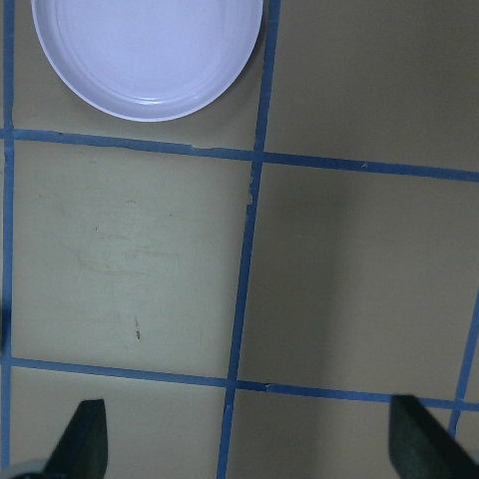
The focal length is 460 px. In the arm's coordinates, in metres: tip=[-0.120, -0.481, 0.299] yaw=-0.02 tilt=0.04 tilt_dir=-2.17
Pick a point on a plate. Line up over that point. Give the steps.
Plate: pixel (145, 60)
Where the gripper would land: (231, 252)
Offset right in the picture ~ -0.076 m
Offset up in the picture ~ 0.183 m
Picture right, in the arm's axes = (cos(yaw), sin(yaw)) = (cos(-0.02), sin(-0.02)) = (1.000, -0.020)
Picture up, in the arm's axes = (-sin(yaw), cos(yaw)) = (0.020, 1.000)
Move = offset right * picture right + offset up * picture up = -0.076 * (1.000, -0.020) + 0.183 * (0.020, 1.000) = (-0.072, 0.185) m
New position = tip + move = (-0.120, -0.481) + (-0.072, 0.185) = (-0.192, -0.296) m
Distance to move = sqrt((-0.072)**2 + 0.185**2) = 0.199 m
Lined up before moving (within 0.02 m)? 0.199 >= 0.02, so no
